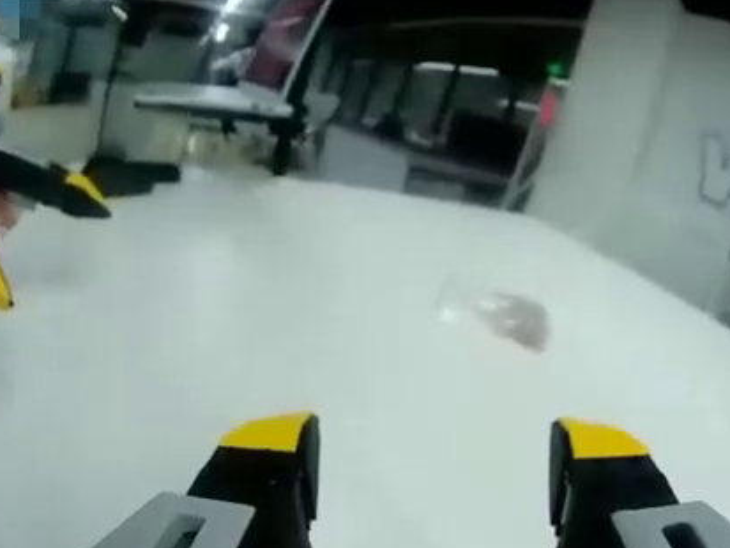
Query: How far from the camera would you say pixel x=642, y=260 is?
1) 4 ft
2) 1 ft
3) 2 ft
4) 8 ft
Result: 4)
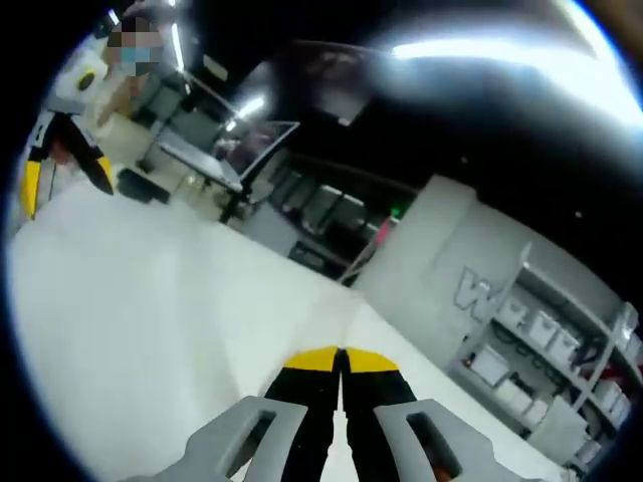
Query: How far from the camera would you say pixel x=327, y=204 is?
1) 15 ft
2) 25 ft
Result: 1)
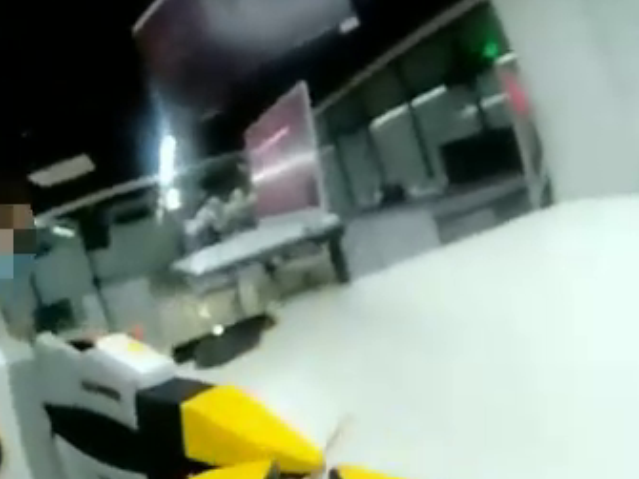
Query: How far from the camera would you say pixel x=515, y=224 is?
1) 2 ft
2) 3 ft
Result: 2)
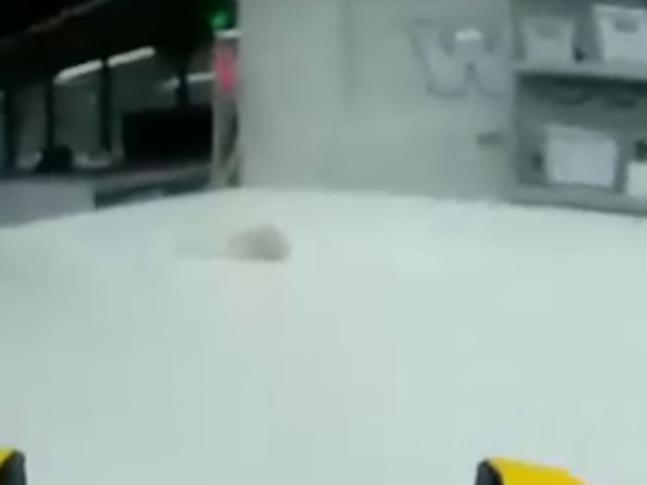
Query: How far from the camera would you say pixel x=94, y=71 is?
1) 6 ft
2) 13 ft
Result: 2)
